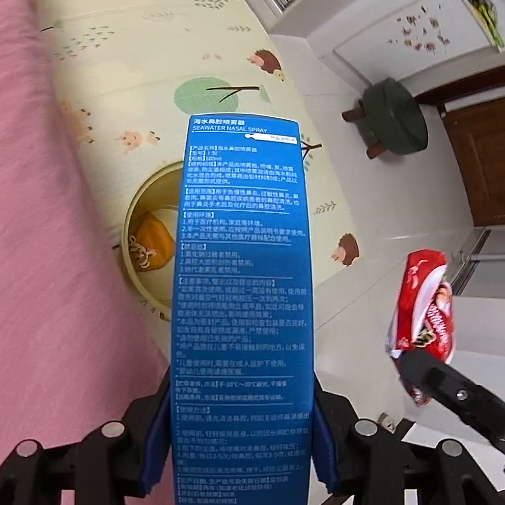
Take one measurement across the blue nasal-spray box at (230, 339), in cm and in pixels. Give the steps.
Actual size ~ 4.4 cm
Opposite edges: (172, 339), (312, 341)
Size in the image = sqrt((312 - 172)**2 + (341 - 339)**2) = 140 px
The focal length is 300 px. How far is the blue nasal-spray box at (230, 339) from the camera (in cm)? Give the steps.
Distance = focal length * actual size / size in the image = 300 * 4.4 / 140 = 9.4 cm
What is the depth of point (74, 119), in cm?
57.4
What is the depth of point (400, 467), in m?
0.058
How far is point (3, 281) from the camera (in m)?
0.153
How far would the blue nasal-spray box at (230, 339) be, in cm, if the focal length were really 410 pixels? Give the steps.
Distance = focal length * actual size / size in the image = 410 * 4.4 / 140 = 12.9 cm
